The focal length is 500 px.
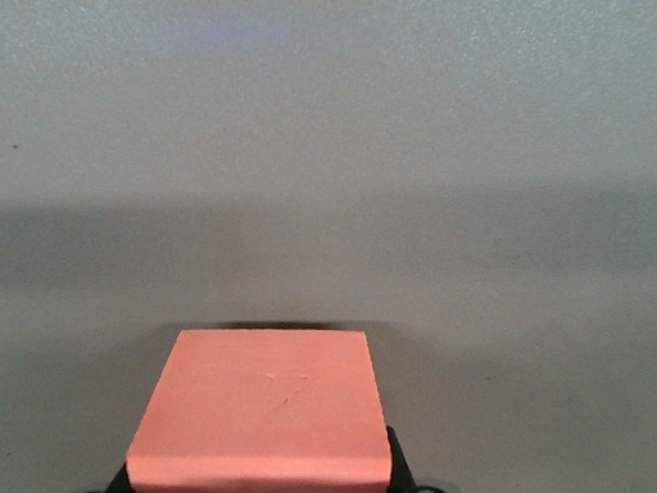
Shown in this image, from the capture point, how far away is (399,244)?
17.6 centimetres

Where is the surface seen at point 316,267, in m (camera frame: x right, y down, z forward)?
(-0.004, 0.008, 0.177)

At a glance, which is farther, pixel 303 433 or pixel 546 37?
pixel 546 37

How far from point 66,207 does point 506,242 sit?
0.154 metres

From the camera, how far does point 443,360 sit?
0.187m

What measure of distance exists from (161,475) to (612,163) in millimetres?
168

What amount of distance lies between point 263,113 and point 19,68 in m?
0.080

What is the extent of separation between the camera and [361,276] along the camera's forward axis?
178 mm

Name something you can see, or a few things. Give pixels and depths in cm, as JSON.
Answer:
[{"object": "orange block", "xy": [262, 432], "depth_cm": 12.1}]

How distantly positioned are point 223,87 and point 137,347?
0.099m

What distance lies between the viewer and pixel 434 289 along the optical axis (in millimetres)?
181

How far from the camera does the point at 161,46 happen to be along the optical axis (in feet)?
0.513

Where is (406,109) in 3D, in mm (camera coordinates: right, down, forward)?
(25, -44, 165)

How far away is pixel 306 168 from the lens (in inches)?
6.61

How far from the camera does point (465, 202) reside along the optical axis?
0.173 metres

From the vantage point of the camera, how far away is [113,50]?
0.156 m

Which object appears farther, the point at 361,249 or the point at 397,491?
the point at 361,249

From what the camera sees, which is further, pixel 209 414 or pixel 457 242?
pixel 457 242
